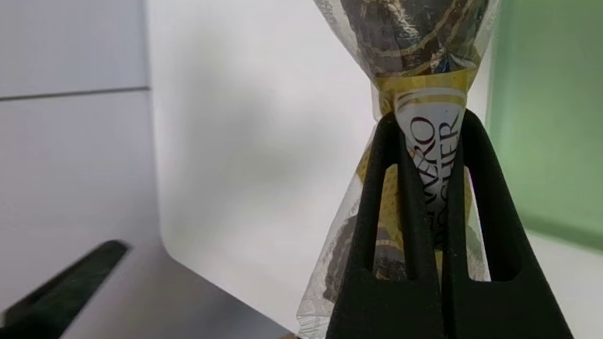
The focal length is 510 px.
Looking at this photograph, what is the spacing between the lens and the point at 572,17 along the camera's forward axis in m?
0.238

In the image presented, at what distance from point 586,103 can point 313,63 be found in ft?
0.693

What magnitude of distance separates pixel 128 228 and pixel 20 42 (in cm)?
22.7

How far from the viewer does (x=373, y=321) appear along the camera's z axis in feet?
0.225

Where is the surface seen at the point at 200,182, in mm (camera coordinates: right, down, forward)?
(-104, 13, 558)

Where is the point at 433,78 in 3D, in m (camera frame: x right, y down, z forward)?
(0.023, -0.016, 0.084)

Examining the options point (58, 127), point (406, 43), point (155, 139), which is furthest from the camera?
point (155, 139)

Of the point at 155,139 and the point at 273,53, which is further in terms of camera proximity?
the point at 155,139

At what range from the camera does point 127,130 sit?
59.4 centimetres

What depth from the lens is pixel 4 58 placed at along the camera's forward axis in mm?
504

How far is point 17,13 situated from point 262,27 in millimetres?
239

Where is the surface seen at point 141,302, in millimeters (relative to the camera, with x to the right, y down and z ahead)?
(-188, 159, 651)

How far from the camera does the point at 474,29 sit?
83 millimetres

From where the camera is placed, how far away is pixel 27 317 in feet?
0.931

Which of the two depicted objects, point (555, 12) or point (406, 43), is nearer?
point (406, 43)

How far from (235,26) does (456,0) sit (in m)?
0.403

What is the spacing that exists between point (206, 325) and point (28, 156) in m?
0.317

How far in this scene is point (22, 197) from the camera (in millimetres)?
541

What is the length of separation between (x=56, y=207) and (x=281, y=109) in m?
0.281

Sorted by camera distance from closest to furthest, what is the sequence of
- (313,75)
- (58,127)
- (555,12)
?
(555,12)
(313,75)
(58,127)

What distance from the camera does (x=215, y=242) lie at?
1.820ft

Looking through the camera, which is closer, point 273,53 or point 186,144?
point 273,53

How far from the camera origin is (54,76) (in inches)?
21.04
